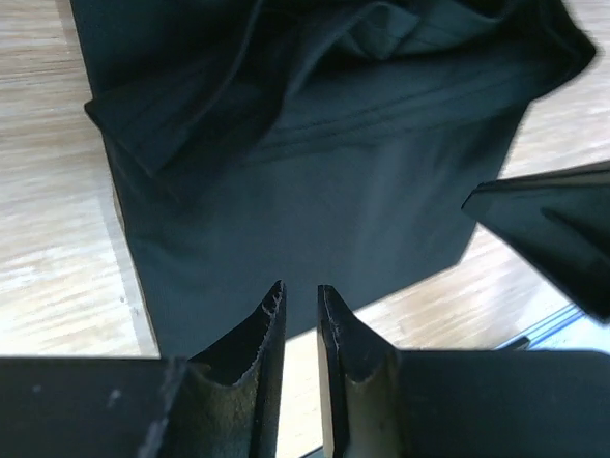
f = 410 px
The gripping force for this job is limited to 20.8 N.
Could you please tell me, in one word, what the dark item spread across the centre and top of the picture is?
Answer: Fabric
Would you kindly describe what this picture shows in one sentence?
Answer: A black gripper is held above a dark, partly folded piece of cloth lying on a light wood-grain surface.
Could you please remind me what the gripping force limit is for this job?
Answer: The gripping force limit is 20.8 N.
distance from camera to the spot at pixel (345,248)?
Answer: ~22.0 cm.
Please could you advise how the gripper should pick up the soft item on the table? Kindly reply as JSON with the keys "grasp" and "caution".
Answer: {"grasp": "pinch a raised fold or a free edge between the fingertips", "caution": "lift slowly so it does not slip or bunch up"}
